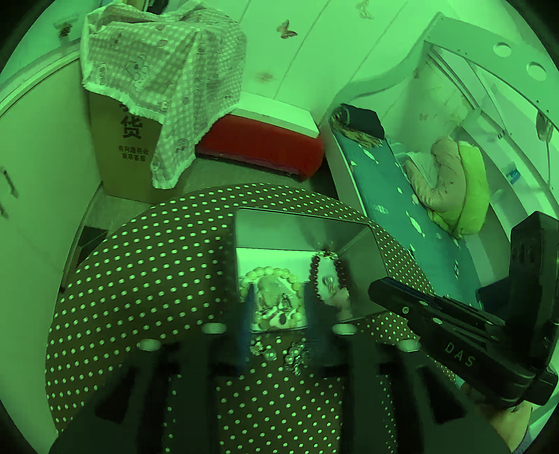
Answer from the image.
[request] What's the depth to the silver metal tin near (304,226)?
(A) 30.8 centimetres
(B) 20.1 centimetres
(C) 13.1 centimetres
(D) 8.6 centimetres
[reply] (B) 20.1 centimetres
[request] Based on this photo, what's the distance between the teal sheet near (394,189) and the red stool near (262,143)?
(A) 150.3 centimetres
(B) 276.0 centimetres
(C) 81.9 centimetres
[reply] (C) 81.9 centimetres
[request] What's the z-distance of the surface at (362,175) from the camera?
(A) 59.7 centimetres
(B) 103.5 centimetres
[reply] (B) 103.5 centimetres
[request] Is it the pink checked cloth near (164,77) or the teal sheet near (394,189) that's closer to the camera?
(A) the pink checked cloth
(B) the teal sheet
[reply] (A) the pink checked cloth
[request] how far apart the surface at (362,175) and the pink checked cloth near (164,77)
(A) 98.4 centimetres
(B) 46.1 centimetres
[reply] (A) 98.4 centimetres
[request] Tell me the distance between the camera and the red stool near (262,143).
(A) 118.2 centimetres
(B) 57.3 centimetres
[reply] (A) 118.2 centimetres
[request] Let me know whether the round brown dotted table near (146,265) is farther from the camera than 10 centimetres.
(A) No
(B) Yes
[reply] (B) Yes
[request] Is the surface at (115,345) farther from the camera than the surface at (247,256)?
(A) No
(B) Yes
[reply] (A) No
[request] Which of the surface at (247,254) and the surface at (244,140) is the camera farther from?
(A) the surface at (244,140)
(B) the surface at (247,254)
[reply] (A) the surface at (244,140)
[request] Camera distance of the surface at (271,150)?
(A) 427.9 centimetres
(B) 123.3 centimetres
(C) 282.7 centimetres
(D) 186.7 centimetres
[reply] (B) 123.3 centimetres
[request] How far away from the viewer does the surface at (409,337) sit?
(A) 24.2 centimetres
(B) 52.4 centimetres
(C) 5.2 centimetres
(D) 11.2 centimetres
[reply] (A) 24.2 centimetres
